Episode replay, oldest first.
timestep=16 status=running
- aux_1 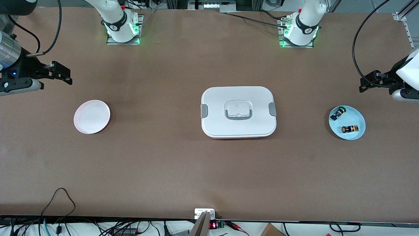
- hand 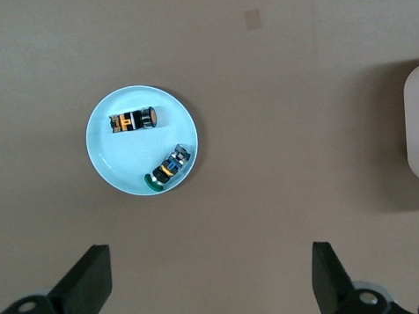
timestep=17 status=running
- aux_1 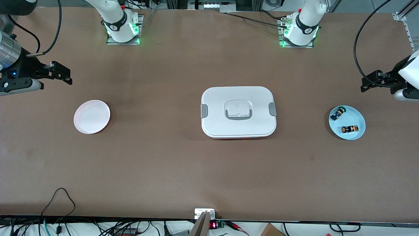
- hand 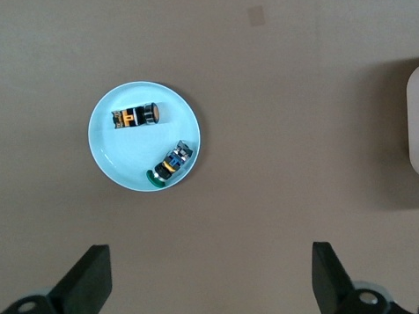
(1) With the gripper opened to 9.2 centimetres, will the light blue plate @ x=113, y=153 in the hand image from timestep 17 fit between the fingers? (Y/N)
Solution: N
